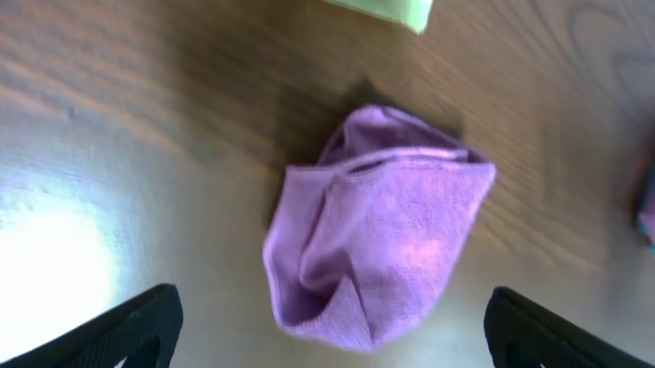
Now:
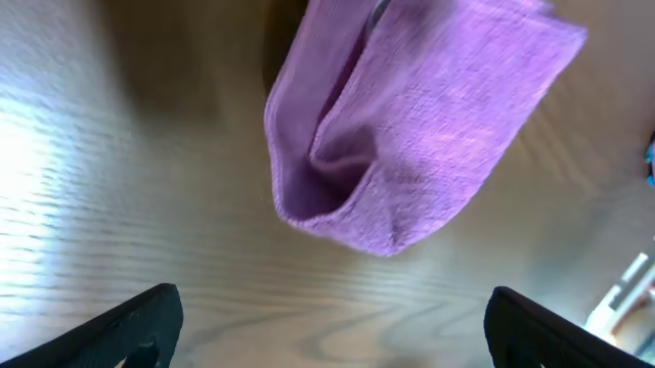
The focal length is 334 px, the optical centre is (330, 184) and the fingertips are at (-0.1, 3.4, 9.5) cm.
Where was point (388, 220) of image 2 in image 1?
[363, 320]
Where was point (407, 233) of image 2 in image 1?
[383, 329]
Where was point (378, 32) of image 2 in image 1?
[330, 199]
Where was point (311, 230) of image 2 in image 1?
[302, 335]
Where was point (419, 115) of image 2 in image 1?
[379, 236]
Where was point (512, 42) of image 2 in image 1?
[438, 180]
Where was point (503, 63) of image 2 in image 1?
[434, 195]
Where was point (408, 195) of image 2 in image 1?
[380, 297]
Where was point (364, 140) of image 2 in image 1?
[338, 260]
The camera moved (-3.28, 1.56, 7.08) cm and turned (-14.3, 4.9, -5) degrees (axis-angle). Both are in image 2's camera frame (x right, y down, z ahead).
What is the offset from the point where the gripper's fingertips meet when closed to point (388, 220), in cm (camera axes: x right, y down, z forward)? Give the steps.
In image 1: (363, 320)
Lens distortion: small
With the camera's turn undone = (363, 320) rotated by (14.3, -4.9, 5) degrees = (325, 231)
Disparity in x = 325 − 388 = -63 px
Pixels from centre = 325 − 330 = -5 px
Depth = (focal length × move right − pixels from centre × move ahead) ÷ disparity = (334 × (-3.28) − (-5) × 7.08) ÷ (-63) = (-1095.52 − (-35.4)) ÷ (-63) = -1060.12 ÷ (-63) = 16.8 cm
Right of the camera = (x − centre x) × depth ÷ focal length = (388 − 330) × 16.8 ÷ 334 = 2.9 cm
Down from the camera = (y − centre y) × depth ÷ focal length = (220 − 184) × 16.8 ÷ 334 = 1.8 cm
From the fingertips = (right, down, depth) − fingertips = (2.9, 1.8, 16.8) − (-0.1, 3.4, 9.5) = (3.0, -1.6, 7.3) cm
Between the fingers? no
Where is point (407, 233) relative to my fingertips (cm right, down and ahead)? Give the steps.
In image 1: (383, 329)
Lens distortion: small
With the camera's turn undone = (383, 329) rotated by (14.3, -4.9, 5) degrees = (343, 240)
Disparity in x = 343 − 407 = -64 px
Pixels from centre = 343 − 330 = 13 px
Depth = (focal length × move right − pixels from centre × move ahead) ÷ disparity = (334 × (-3.28) − 13 × 7.08) ÷ (-64) = (-1095.52 − 92.04) ÷ (-64) = -1187.56 ÷ (-64) = 18.6 cm
Right of the camera = (x − centre x) × depth ÷ focal length = (407 − 330) × 18.6 ÷ 334 = 4.3 cm
Down from the camera = (y − centre y) × depth ÷ focal length = (233 − 184) × 18.6 ÷ 334 = 2.7 cm
From the fingertips = (right, down, depth) − fingertips = (4.3, 2.7, 18.6) − (-0.1, 3.4, 9.5) = (4.4, -0.7, 9.1) cm
Between the fingers? no
